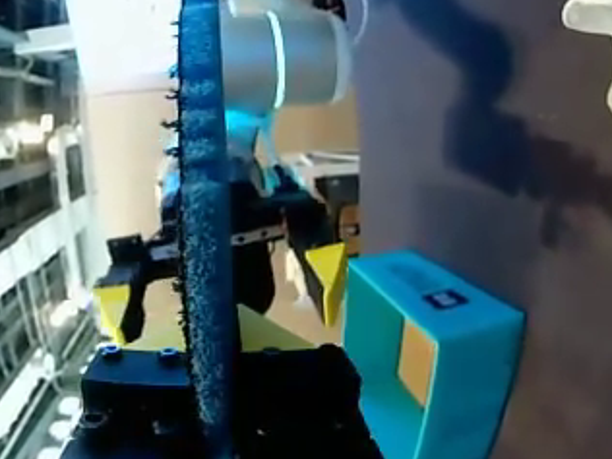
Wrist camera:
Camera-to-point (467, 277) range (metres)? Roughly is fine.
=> 0.6 meters
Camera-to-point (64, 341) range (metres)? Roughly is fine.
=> 6.4 meters
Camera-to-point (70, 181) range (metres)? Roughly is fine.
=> 6.6 meters
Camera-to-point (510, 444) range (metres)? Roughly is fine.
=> 0.5 meters
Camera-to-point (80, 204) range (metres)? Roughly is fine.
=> 6.8 meters
